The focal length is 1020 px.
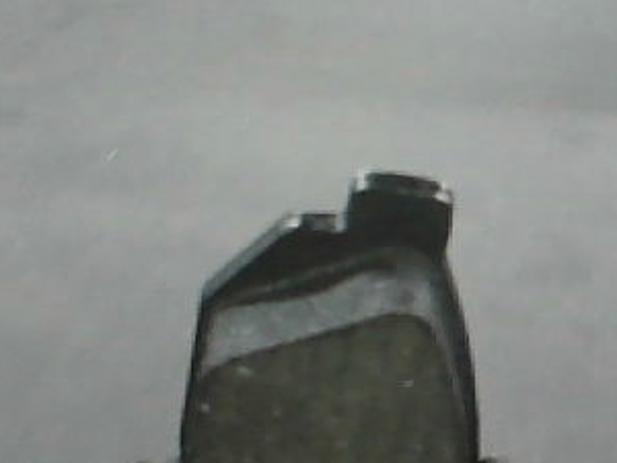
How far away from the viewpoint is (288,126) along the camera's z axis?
759 millimetres

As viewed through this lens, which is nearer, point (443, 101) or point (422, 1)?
point (443, 101)

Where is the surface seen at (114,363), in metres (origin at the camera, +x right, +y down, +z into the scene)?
(-0.100, 0.068, 0.526)

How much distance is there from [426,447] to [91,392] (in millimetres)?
412

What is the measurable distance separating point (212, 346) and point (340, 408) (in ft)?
0.055

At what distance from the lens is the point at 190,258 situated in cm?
60.7

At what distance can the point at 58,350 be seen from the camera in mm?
534

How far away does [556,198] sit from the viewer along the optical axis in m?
0.669

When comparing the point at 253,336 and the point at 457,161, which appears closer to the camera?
the point at 253,336

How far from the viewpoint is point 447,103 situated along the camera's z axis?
2.608 ft

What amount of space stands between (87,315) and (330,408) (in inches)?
18.07

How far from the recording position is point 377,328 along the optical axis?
11.7 centimetres

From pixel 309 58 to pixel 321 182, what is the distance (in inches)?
8.37

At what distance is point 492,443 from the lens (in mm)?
474

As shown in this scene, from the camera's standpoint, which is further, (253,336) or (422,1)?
(422,1)

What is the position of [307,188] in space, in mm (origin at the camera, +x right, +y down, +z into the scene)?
(-1, -29, 678)

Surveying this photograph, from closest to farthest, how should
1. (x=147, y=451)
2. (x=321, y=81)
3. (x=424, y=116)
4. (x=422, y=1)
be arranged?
1. (x=147, y=451)
2. (x=424, y=116)
3. (x=321, y=81)
4. (x=422, y=1)

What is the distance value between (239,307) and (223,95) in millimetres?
692

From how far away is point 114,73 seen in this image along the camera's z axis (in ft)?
2.761

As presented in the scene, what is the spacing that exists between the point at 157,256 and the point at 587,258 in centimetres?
25.7

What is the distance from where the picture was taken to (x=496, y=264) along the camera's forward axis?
0.600 metres

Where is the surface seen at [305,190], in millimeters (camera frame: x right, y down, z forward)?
(-2, -27, 676)

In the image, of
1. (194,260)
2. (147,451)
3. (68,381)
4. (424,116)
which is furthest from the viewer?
(424,116)
